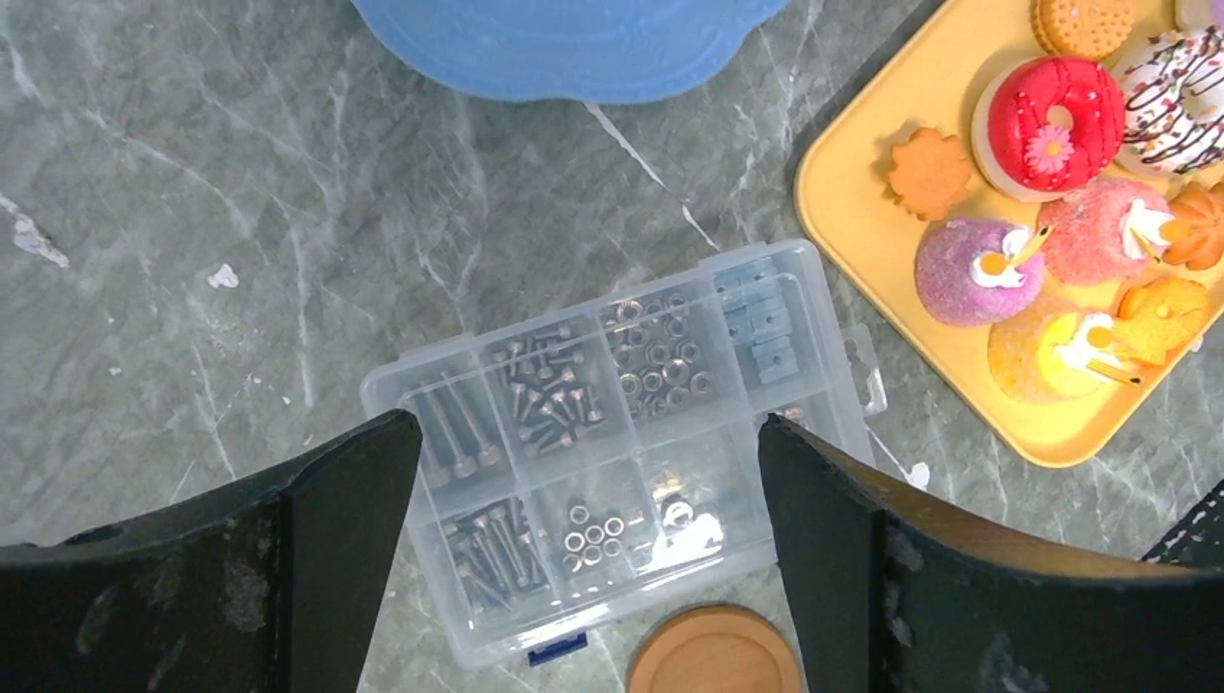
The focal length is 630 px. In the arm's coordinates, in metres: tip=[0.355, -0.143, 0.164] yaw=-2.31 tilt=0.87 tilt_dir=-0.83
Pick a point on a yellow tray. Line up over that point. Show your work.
Yellow tray: pixel (975, 39)
Going straight down, the gripper lands at: (566, 386)
Gap right in the image ≈ 0.206 m
Gap up in the image ≈ 0.174 m
Image right, in the arm's axes = (cos(yaw), sin(yaw)) = (cos(-2.31), sin(-2.31)) = (-0.674, -0.739)
Image up, in the arm's axes = (-sin(yaw), cos(yaw)) = (0.739, -0.674)
Move = gap right × image right + gap up × image up = 0.206 × (-0.674, -0.739) + 0.174 × (0.739, -0.674) = (-0.010, -0.270) m
Target = tip + move = (0.355, -0.143) + (-0.010, -0.270) = (0.345, -0.413) m
Length of the move = √((-0.010)² + (-0.270)²) = 0.270 m
Lined up already (within 0.02 m)? 0.270 ≥ 0.02, so no
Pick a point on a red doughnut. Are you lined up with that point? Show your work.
Red doughnut: pixel (1068, 83)
Going straight down, the gripper lands at: (566, 386)
Gap right in the image ≈ 0.233 m
Gap up in the image ≈ 0.142 m
Image right, in the arm's axes = (cos(yaw), sin(yaw)) = (cos(-2.31), sin(-2.31)) = (-0.674, -0.739)
Image up, in the arm's axes = (-sin(yaw), cos(yaw)) = (0.739, -0.674)
Move = gap right × image right + gap up × image up = 0.233 × (-0.674, -0.739) + 0.142 × (0.739, -0.674) = (-0.052, -0.268) m
Target = tip + move = (0.355, -0.143) + (-0.052, -0.268) = (0.303, -0.411) m
Length of the move = √((-0.052)² + (-0.268)²) = 0.273 m
Lined up (within 0.02 m)? 0.273 ≥ 0.02, so no
